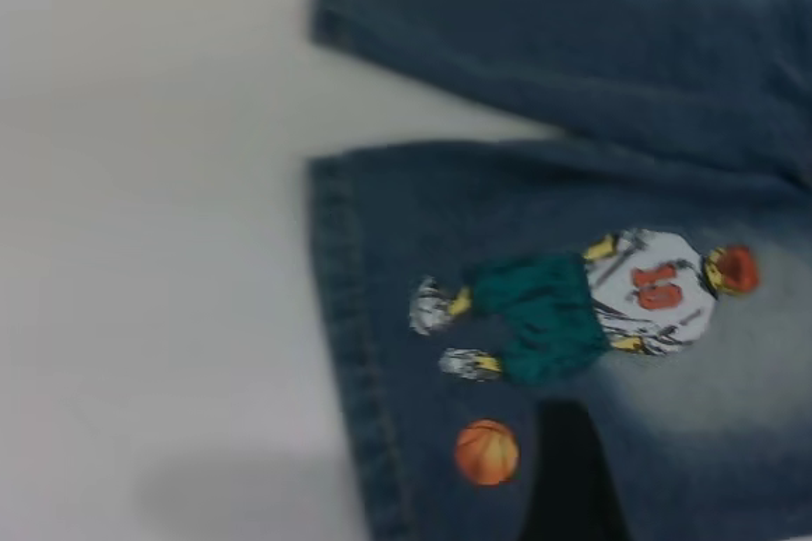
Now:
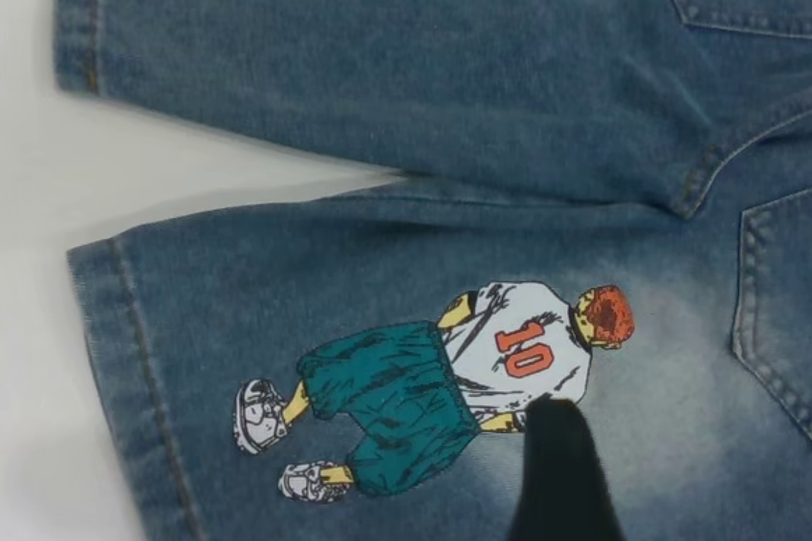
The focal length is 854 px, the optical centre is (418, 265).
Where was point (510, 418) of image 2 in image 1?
[638, 341]
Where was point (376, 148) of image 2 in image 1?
[550, 111]
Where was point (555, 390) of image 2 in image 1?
[680, 324]
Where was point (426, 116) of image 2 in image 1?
[595, 89]
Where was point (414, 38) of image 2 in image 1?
[592, 27]
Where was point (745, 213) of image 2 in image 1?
out of view
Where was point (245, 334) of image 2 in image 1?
[428, 242]
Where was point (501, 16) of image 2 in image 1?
[668, 15]
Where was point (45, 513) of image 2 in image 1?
[264, 352]
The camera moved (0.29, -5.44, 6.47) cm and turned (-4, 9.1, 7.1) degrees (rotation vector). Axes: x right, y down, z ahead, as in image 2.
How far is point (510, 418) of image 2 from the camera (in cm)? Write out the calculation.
Same point in image 1: (638, 341)
Lens distortion: small
With the camera's turn undone = (638, 341) rotated by (4, -9.1, -7.1) degrees = (502, 261)
Parallax in y = 261 − 418 = -157 px
Pixels from centre = 261 − 265 = -4 px
Depth = (focal length × move down − pixels from centre × move ahead) / parallax = (854 × (-5.44) − (-4) × 6.47) / (-157) = (-4645.76 − (-25.88)) / (-157) = -4619.88 / (-157) = 29.4 cm
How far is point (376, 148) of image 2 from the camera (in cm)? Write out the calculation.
Same point in image 1: (550, 111)
Lens distortion: small
With the camera's turn undone = (550, 111) rotated by (4, -9.1, -7.1) degrees = (391, 44)
Parallax in y = 44 − 148 = -104 px
Pixels from centre = 44 − 265 = -221 px
Depth = (focal length × move down − pixels from centre × move ahead) / parallax = (854 × (-5.44) − (-221) × 6.47) / (-104) = (-4645.76 − (-1429.87)) / (-104) = -3215.89 / (-104) = 30.9 cm
